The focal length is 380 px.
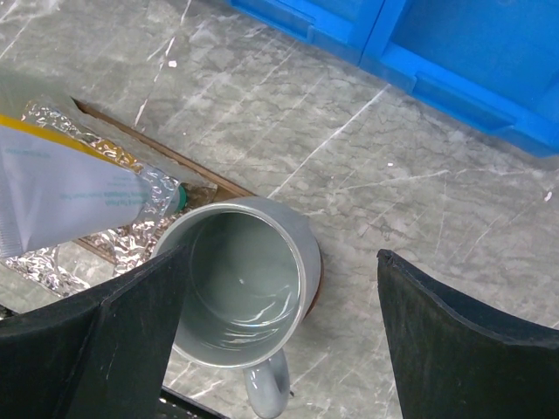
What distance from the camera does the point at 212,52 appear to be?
0.32 metres

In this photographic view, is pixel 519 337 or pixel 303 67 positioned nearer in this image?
pixel 519 337

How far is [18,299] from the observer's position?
0.34 meters

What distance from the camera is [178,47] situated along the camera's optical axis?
325 mm

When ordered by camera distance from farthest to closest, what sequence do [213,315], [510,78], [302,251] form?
[510,78]
[213,315]
[302,251]

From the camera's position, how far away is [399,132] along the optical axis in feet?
1.00

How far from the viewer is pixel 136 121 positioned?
1.080 feet

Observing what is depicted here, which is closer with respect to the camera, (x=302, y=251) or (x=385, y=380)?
(x=302, y=251)

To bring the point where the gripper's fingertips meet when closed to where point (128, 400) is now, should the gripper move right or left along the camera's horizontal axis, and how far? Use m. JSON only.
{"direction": "left", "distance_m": 0.040}

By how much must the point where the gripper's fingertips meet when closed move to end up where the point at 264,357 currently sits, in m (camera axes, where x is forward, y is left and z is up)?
(0.053, 0.009, -0.061)

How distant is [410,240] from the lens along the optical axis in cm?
30.6

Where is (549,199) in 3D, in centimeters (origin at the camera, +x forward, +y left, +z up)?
(29.5, -21.8, 0.8)

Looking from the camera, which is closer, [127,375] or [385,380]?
[127,375]

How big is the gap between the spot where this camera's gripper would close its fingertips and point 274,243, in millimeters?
133

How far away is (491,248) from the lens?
0.983 ft

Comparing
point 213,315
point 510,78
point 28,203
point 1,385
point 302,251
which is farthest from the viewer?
point 510,78

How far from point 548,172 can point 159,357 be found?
31.8 centimetres

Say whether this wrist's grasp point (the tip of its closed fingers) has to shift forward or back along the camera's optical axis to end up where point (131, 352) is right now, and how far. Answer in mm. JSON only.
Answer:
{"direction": "back", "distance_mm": 49}

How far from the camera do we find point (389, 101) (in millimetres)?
307

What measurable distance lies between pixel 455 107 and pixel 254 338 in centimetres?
21.3

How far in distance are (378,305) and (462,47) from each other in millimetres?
221

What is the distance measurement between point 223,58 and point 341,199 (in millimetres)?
155

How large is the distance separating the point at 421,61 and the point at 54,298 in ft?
1.16

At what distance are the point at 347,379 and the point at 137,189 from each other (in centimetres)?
22.6

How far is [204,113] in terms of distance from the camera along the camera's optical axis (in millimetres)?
323

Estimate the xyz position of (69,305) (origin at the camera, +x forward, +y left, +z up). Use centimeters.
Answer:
(9.1, 4.9, -2.2)

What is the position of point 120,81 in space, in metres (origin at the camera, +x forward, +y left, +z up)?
(0.330, 0.137, 0.110)
